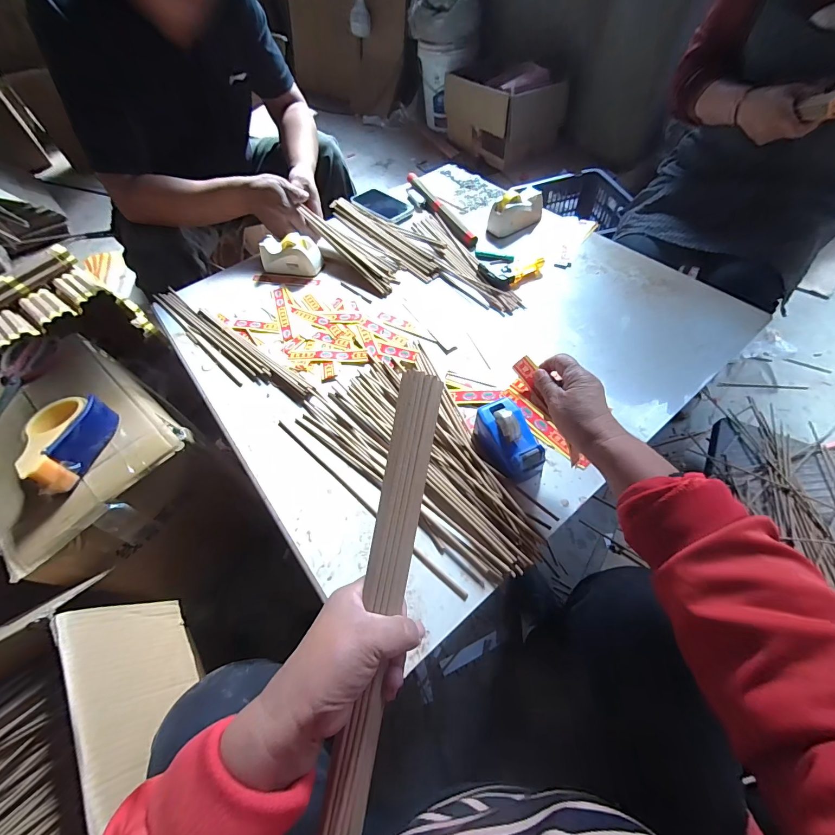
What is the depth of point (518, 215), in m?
0.735
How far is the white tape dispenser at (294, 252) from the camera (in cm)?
73.7
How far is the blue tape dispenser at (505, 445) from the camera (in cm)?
47.4
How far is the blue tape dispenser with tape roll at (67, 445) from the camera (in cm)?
55.9
